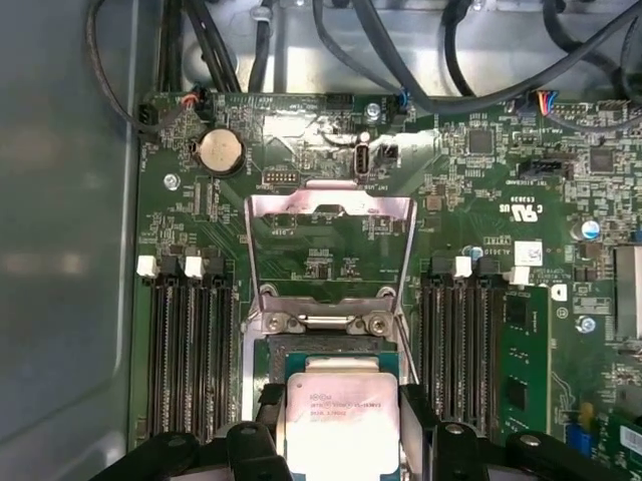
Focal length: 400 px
How much further from the camera does the spot at [551, 235] appear to be than the spot at [87, 74]?
Looks like 3.7 centimeters.
What is the direct line distance between the spot at [119, 155] and the spot at [545, 113]?
My estimate is 18.8 centimeters.
Can you tell how far the spot at [391, 431] is from the camera?
Looks like 15.3 centimeters.
How far does the spot at [545, 113] lie from the point of view of this shot?
I'd estimate 17.2 centimeters.
Let me check the distance from the spot at [551, 235] to the spot at [87, 74].
About 20.9 centimeters, straight-line.
Please tell me the depth of the spot at [126, 233] as seen from the camera.
Looks like 18.1 centimeters.
